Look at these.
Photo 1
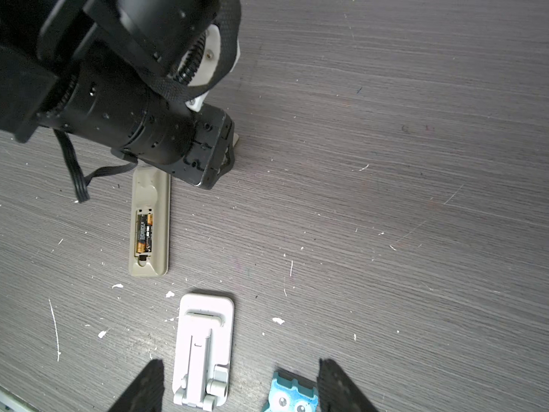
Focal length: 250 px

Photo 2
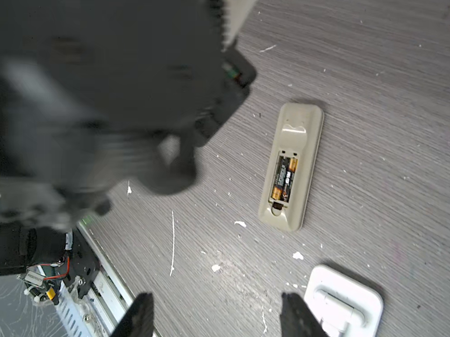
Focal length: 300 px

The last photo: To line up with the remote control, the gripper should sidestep right.
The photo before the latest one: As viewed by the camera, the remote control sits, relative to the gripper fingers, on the left.
